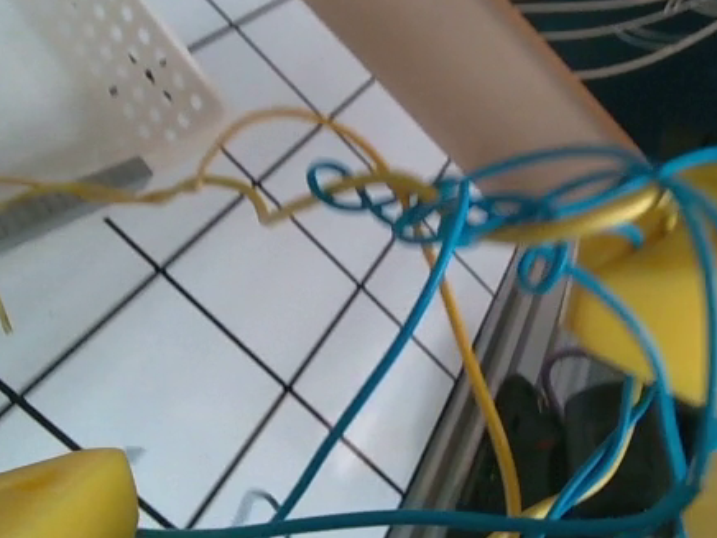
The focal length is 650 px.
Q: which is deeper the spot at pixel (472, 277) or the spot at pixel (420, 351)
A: The spot at pixel (472, 277)
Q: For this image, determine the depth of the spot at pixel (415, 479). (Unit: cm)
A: Approximately 41.6 centimetres
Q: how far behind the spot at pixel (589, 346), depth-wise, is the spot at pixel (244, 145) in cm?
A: Approximately 32.7 centimetres
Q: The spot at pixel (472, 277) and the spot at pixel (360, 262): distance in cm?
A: Approximately 11.6 centimetres
